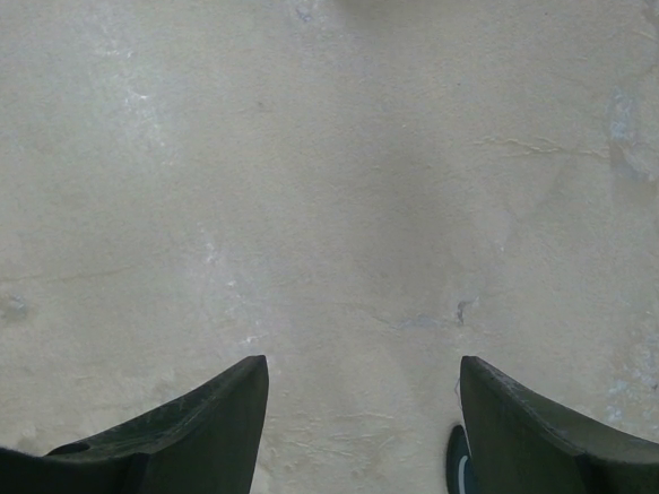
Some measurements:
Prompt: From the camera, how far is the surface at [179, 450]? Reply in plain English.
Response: Measured from the camera, the surface at [179, 450] is 76 mm away.

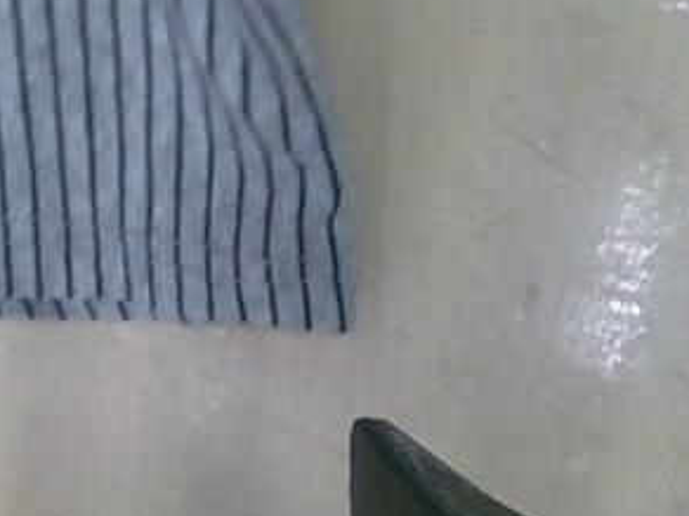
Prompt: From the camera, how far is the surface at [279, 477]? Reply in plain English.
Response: Measured from the camera, the surface at [279, 477] is 216 mm away.

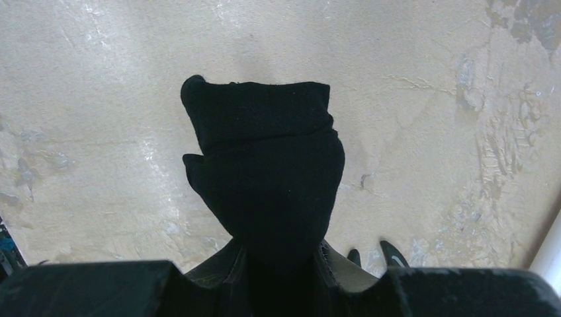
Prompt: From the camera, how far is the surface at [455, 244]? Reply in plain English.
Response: Measured from the camera, the surface at [455, 244] is 251 mm away.

